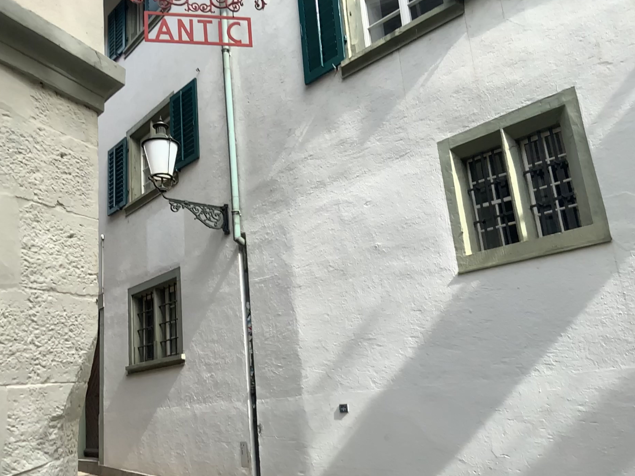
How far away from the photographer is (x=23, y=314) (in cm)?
170

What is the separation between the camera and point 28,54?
1.86m

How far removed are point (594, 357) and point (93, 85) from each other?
386cm

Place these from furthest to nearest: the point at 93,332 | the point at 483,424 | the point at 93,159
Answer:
the point at 483,424 → the point at 93,159 → the point at 93,332

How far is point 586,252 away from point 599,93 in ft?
4.16

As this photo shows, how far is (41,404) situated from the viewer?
66.2 inches

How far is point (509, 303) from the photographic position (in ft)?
15.3

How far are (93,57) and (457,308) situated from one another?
151 inches

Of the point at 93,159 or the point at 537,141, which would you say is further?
the point at 537,141

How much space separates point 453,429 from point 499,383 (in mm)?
617

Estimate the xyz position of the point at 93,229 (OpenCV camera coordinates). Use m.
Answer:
(-0.82, -0.03, 2.00)

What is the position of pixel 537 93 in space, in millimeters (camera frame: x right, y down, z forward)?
(1884, -1240, 4715)

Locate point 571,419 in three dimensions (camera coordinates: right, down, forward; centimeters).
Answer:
(192, 138, 419)

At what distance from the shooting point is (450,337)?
16.3 ft

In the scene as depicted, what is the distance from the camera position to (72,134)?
2014 millimetres

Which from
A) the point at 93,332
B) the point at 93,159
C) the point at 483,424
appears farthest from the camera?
the point at 483,424

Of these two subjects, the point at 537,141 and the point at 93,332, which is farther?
the point at 537,141

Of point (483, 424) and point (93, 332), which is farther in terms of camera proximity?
point (483, 424)

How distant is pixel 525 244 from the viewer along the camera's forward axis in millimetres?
4625

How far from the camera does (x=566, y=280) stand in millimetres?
4355

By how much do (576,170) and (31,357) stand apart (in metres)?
4.13

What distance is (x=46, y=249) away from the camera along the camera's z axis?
1806mm

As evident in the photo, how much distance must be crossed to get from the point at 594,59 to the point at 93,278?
419cm
